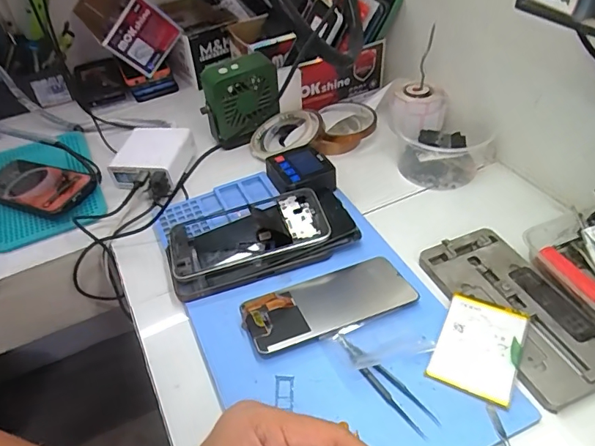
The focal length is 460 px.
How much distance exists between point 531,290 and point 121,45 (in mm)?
658

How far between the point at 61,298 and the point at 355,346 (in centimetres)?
37.2

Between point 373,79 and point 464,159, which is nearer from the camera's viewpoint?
point 464,159

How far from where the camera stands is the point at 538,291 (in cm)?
44.5

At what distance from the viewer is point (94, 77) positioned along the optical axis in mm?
841

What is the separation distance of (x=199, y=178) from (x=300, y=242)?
0.219 meters

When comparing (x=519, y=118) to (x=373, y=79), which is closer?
(x=519, y=118)

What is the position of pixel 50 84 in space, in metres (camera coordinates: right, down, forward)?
(-0.427, -0.239, 0.777)

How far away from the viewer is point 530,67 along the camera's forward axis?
0.543m

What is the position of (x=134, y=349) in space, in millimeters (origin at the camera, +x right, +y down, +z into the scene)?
(-478, 370, 1325)

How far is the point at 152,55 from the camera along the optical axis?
742 millimetres

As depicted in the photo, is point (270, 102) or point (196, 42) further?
point (196, 42)

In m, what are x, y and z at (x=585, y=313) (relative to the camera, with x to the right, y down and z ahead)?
(0.253, 0.080, 0.424)

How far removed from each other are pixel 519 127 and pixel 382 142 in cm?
16.7

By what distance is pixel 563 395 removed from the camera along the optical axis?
376 mm

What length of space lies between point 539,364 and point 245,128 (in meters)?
0.459

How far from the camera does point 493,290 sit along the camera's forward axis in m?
0.444

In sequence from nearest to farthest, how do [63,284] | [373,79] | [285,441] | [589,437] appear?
[285,441]
[589,437]
[63,284]
[373,79]

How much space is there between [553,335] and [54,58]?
788 mm

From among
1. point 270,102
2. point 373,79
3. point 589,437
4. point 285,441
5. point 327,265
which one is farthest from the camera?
point 373,79

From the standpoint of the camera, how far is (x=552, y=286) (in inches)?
17.62

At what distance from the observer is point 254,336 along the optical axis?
1.353ft

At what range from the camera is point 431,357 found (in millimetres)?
395
